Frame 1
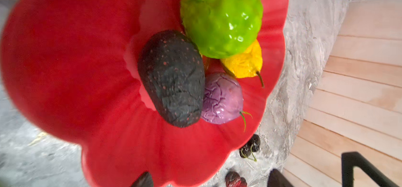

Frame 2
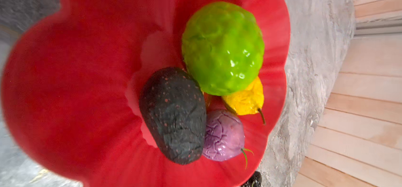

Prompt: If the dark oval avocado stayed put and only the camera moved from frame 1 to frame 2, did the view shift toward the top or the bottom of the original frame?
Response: the top

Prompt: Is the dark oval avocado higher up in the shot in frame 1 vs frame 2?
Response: yes

